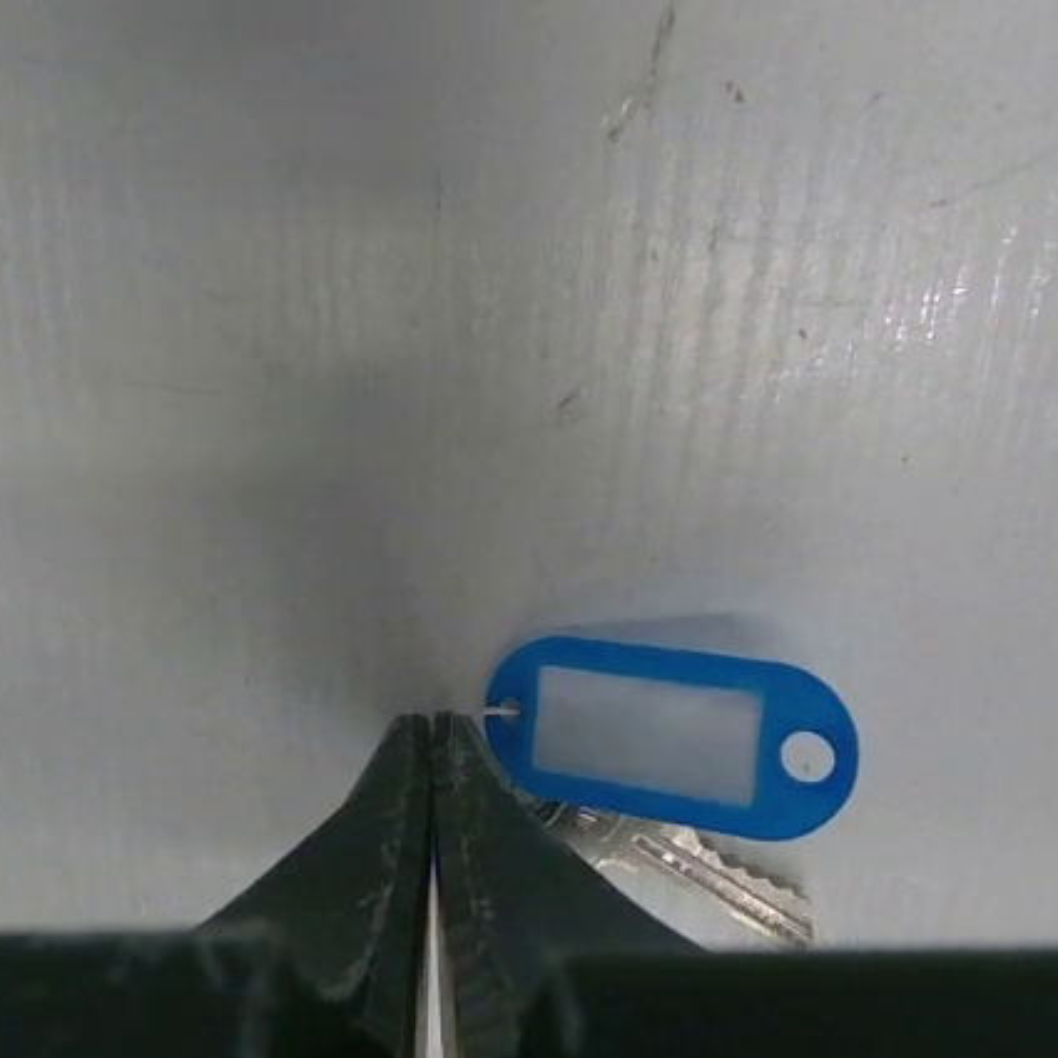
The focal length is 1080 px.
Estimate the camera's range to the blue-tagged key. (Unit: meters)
0.151 metres.

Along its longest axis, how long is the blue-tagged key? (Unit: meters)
0.053 metres.

